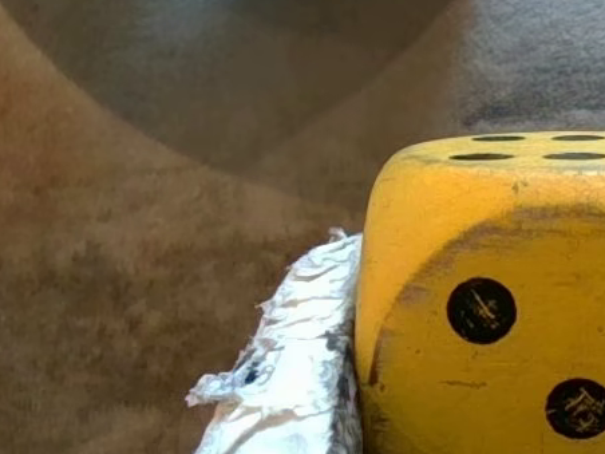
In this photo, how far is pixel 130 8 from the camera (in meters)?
0.889

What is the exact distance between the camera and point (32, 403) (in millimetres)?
764

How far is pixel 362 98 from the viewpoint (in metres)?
0.807

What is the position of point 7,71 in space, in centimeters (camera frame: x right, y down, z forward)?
(-26.3, -13.9, 88.7)

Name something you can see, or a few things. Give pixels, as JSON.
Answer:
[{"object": "yellow die", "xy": [578, 347]}]

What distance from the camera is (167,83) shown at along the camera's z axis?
33.49 inches

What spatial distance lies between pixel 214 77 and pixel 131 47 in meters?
0.086

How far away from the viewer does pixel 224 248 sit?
30.71 inches

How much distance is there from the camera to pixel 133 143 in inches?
32.87

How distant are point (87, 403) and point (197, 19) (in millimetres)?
368

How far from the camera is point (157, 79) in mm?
854

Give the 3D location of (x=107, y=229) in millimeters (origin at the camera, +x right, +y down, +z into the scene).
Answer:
(-164, 5, 808)

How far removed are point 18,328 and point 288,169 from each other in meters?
0.265

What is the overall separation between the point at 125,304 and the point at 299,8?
12.50 inches

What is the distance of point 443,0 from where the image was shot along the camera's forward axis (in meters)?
0.828
